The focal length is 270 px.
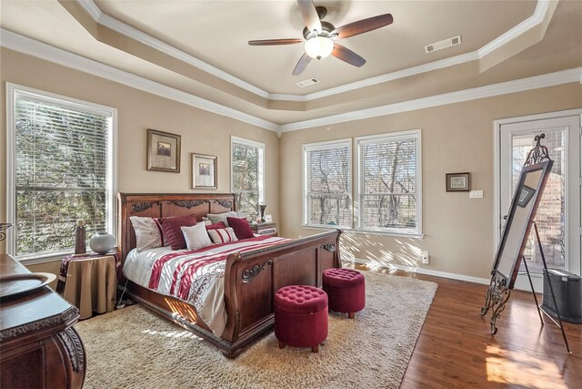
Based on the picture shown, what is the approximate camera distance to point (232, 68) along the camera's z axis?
4.05m

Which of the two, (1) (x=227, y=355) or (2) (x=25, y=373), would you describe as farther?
(1) (x=227, y=355)

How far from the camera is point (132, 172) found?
379cm

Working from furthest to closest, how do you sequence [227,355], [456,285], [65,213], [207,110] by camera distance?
[207,110]
[456,285]
[65,213]
[227,355]

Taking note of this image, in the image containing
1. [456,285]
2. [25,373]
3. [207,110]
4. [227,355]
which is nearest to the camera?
[25,373]

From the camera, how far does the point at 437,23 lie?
2.96m

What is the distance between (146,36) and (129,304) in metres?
3.20

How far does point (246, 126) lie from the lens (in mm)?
5551

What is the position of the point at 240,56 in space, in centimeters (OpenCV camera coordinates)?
(-68, -186, 371)

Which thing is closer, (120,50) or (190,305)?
(190,305)

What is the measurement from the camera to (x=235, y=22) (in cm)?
297

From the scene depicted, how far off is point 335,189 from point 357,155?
2.71 feet

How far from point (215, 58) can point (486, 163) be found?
420 centimetres

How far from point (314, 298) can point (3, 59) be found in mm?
3858

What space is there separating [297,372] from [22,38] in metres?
4.14

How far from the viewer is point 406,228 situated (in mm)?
4828

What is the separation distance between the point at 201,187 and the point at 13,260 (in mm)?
2788

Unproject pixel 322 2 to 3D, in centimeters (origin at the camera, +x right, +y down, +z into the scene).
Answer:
(31, -187, 267)

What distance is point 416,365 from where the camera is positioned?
219 cm

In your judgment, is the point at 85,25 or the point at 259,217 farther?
the point at 259,217

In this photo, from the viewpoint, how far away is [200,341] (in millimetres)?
2523

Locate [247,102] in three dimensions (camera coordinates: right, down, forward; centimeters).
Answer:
(-74, -158, 471)

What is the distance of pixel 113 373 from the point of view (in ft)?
6.81
